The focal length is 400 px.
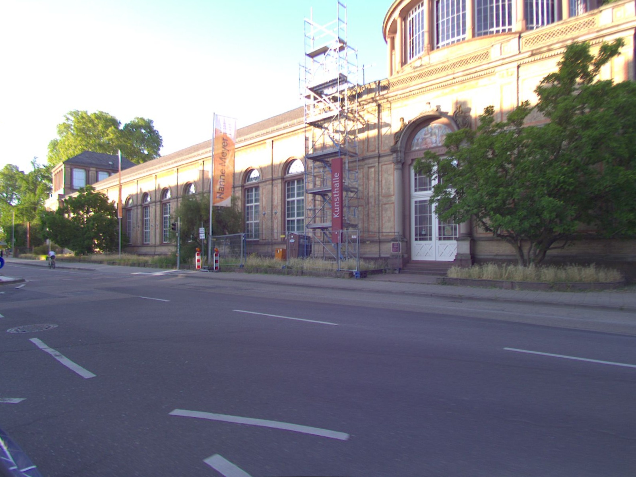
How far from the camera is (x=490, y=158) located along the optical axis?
15713 millimetres

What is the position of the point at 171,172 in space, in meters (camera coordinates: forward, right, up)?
(40.53, -15.15, 6.62)

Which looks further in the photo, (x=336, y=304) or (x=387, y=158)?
(x=387, y=158)

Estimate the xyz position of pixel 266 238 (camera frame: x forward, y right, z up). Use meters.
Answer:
(30.10, -3.96, 0.02)

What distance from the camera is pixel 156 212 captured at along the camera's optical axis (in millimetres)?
43064

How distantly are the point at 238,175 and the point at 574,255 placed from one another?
24.4 metres

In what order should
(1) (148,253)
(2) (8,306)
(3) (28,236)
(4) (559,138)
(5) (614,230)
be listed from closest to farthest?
(2) (8,306), (4) (559,138), (5) (614,230), (1) (148,253), (3) (28,236)

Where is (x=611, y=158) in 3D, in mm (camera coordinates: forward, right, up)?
(12950, 9456, 2503)

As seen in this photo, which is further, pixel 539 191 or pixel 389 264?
pixel 389 264

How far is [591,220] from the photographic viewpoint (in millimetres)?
13733

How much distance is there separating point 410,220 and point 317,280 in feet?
20.0

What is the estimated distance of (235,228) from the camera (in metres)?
27.2

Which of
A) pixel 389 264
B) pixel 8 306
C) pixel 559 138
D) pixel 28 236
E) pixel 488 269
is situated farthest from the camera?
pixel 28 236

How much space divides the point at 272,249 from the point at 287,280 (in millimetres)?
9976

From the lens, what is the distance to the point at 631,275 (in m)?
15.0

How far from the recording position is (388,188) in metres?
22.1

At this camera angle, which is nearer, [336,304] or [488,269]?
[336,304]

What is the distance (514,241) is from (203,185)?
2831 cm

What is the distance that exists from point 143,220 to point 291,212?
22245 mm

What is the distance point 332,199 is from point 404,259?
4903mm

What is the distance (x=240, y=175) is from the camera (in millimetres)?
32454

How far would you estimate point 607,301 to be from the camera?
11.2 m

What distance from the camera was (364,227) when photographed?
907 inches
